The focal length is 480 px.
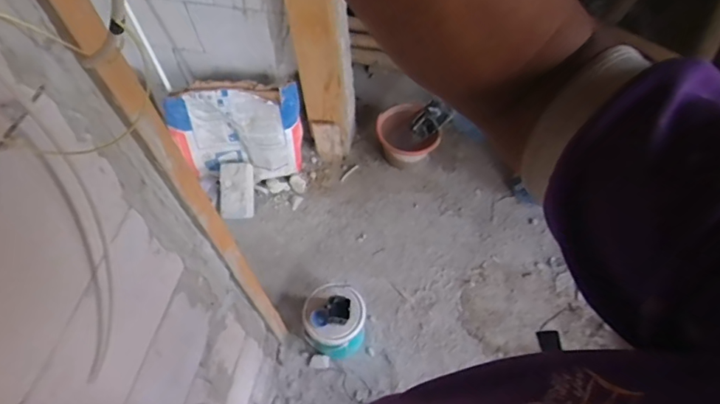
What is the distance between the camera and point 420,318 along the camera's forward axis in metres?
1.461

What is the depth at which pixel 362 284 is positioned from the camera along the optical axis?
153.5cm

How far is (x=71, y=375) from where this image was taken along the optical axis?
0.562 meters

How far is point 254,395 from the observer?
123.1 cm

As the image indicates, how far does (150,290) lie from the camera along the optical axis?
677mm

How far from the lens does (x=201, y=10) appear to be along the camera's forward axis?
1458 mm

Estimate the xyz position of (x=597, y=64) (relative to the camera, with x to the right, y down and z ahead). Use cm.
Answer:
(11.6, -6.7, 23.7)

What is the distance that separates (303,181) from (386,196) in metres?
0.304

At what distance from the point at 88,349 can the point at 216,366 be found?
40.4 cm

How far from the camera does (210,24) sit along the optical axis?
149.8cm

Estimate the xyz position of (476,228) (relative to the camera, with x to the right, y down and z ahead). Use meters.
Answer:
(0.382, 0.086, 1.589)

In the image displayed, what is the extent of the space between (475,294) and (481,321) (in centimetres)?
8.5

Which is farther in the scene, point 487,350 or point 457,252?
point 457,252

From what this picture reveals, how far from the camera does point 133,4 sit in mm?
1459

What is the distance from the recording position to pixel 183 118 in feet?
5.401

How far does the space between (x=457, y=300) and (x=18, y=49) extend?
128.3 centimetres

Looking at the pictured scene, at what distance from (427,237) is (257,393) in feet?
2.361

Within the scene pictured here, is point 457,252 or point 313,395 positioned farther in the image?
point 457,252

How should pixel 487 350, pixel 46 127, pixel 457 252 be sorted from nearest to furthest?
pixel 46 127
pixel 487 350
pixel 457 252

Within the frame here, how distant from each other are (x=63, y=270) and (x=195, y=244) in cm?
28.0

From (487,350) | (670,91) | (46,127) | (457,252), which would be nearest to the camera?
(670,91)

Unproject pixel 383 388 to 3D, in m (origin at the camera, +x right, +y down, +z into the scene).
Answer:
(0.068, 0.527, 1.366)

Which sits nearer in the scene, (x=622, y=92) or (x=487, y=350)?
(x=622, y=92)
